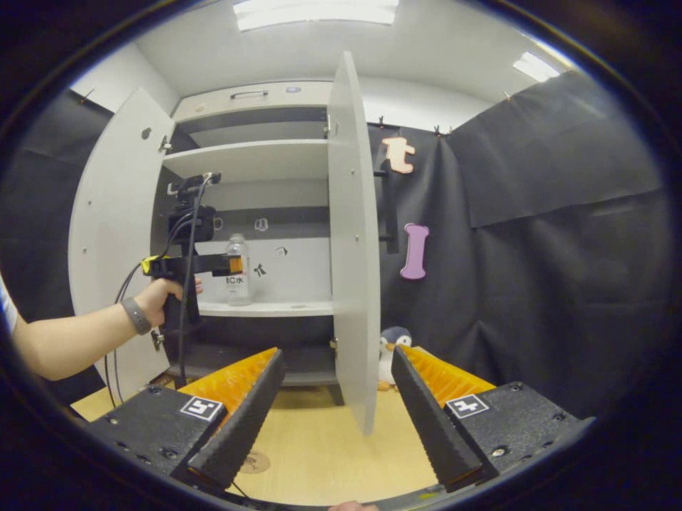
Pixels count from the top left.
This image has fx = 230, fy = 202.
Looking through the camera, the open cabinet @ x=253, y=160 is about 552 millimeters away.
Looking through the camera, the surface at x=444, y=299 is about 1072 millimeters away.
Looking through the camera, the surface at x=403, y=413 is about 526 millimeters away.
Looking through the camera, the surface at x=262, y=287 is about 757 millimeters away.
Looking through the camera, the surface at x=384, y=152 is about 1098 millimeters away.
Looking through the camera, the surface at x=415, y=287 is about 1077 millimeters away.
